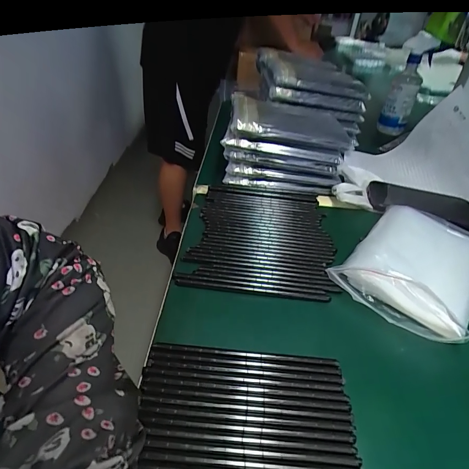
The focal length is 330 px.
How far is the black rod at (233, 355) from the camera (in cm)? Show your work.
Edges: (154, 349), (336, 361)
Real size ≈ 16.9 cm
Apparent size = √((336 − 154)² + (361 − 349)²) = 182 px
Depth = focal length × real size / apparent size = 330 × 16.9 / 182 = 30.6 cm
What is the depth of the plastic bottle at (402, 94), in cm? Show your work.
Edges: (417, 53), (387, 135)
Real size ≈ 21.9 cm
Apparent size = √((417 − 387)² + (135 − 53)²) = 87 px
Depth = focal length × real size / apparent size = 330 × 21.9 / 87 = 83.1 cm
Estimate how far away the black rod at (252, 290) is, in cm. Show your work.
Edges: (174, 282), (330, 298)
Real size ≈ 18.0 cm
Apparent size = √((330 − 174)² + (298 − 282)²) = 157 px
Depth = focal length × real size / apparent size = 330 × 18.0 / 157 = 37.8 cm
